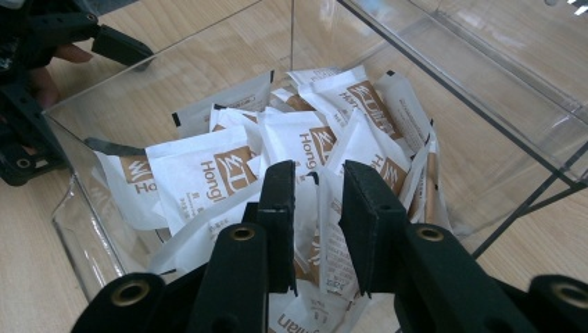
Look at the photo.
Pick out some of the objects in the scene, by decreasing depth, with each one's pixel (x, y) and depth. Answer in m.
white paper packet: [301, 77]; 0.190 m
white paper packet: [250, 95]; 0.188 m
white paper packet: [293, 100]; 0.186 m
white paper packet: [336, 97]; 0.179 m
white paper packet: [222, 118]; 0.166 m
white paper packet: [397, 92]; 0.162 m
white paper packet: [301, 138]; 0.158 m
white paper packet: [361, 140]; 0.154 m
white paper packet: [193, 174]; 0.145 m
white paper packet: [436, 212]; 0.143 m
white paper packet: [416, 208]; 0.139 m
white paper packet: [337, 274]; 0.132 m
white paper packet: [305, 212]; 0.125 m
white paper packet: [312, 310]; 0.124 m
white paper packet: [192, 247]; 0.117 m

